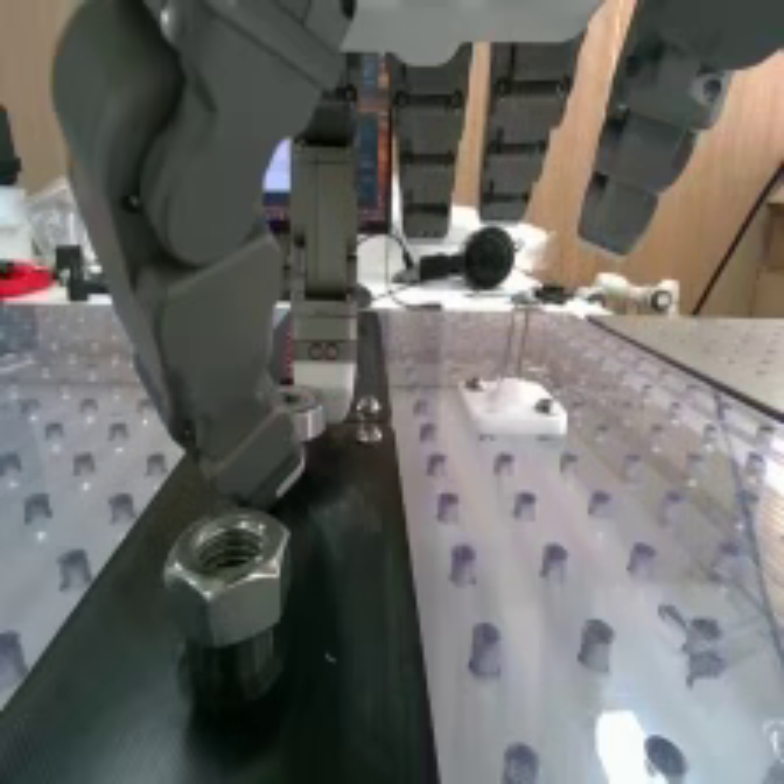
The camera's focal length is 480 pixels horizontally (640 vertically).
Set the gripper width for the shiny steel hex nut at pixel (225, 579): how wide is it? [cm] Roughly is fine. 2 centimeters
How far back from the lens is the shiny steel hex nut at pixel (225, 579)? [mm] 72 millimeters
